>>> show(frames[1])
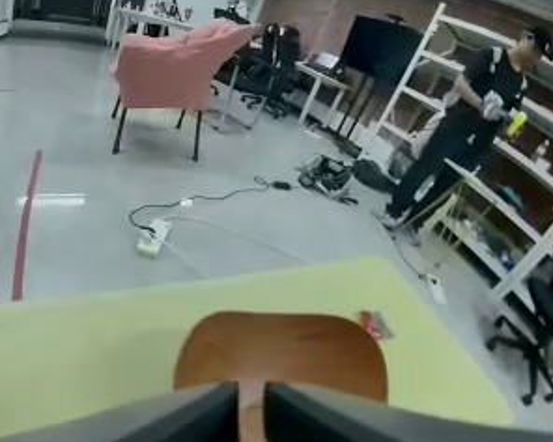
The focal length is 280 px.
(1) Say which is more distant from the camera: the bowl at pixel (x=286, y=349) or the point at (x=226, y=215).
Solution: The point at (x=226, y=215).
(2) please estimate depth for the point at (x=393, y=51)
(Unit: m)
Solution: 3.02 m.
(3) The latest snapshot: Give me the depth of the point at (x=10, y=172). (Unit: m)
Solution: 0.95 m.
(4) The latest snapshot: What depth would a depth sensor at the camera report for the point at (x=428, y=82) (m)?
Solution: 3.03 m.
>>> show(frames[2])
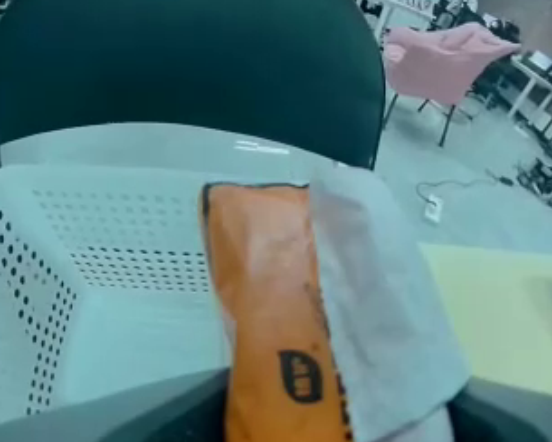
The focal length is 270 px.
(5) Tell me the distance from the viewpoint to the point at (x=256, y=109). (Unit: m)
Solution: 0.26 m.
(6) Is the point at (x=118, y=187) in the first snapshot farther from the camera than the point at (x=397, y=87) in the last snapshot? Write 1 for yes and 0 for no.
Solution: 0
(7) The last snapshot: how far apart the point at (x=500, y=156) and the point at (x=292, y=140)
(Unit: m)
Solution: 2.55 m.
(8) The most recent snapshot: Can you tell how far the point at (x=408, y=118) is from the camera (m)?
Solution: 1.90 m.
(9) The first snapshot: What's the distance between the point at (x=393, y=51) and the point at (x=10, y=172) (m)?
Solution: 3.75 m.
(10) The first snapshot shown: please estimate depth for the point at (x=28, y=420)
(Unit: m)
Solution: 0.16 m.
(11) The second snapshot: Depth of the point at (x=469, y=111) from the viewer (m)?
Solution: 2.48 m.
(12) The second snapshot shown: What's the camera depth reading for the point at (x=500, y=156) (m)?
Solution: 1.88 m.
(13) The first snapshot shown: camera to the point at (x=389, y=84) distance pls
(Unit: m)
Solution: 3.17 m.
